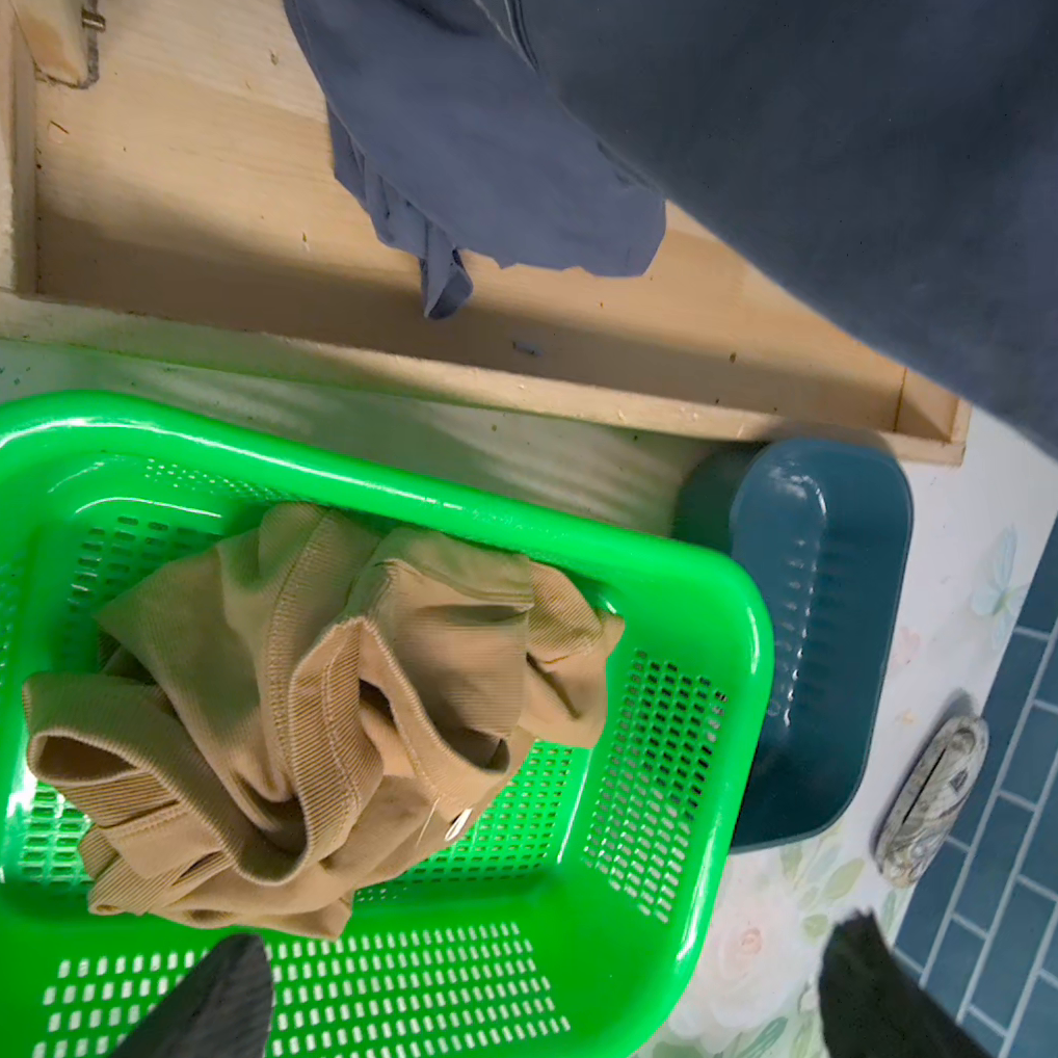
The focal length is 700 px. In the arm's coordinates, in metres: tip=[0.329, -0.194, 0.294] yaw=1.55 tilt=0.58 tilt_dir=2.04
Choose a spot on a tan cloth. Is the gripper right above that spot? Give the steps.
Tan cloth: at (337, 679)
Where the gripper would land: (272, 582)
Error right in the image ~ 0.019 m
Error up in the image ~ -0.036 m
Image right, in the arm's axes = (cos(yaw), sin(yaw)) = (cos(1.55), sin(1.55)) = (0.021, 1.000)
Image up, in the arm's axes = (-sin(yaw), cos(yaw)) = (-1.000, 0.021)
Move = error right * image right + error up * image up = 0.019 * (0.021, 1.000) + (-0.036) * (-1.000, 0.021) = (0.036, 0.018) m
Target = tip + move = (0.329, -0.194) + (0.036, 0.018) = (0.365, -0.176) m
Distance to move = sqrt(0.036**2 + 0.018**2) = 0.040 m
Lined up (within 0.02 m)? 0.040 >= 0.02, so no
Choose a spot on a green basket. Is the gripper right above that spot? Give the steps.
Green basket: at (510, 964)
Where the gripper would land: (272, 582)
Error right in the image ~ 0.118 m
Error up in the image ~ -0.235 m
Image right, in the arm's axes = (cos(yaw), sin(yaw)) = (cos(1.55), sin(1.55)) = (0.021, 1.000)
Image up, in the arm's axes = (-sin(yaw), cos(yaw)) = (-1.000, 0.021)
Move = error right * image right + error up * image up = 0.118 * (0.021, 1.000) + (-0.235) * (-1.000, 0.021) = (0.237, 0.113) m
Target = tip + move = (0.329, -0.194) + (0.237, 0.113) = (0.566, -0.081) m
Distance to move = sqrt(0.237**2 + 0.113**2) = 0.263 m
Lined up (within 0.02 m)? 0.263 >= 0.02, so no
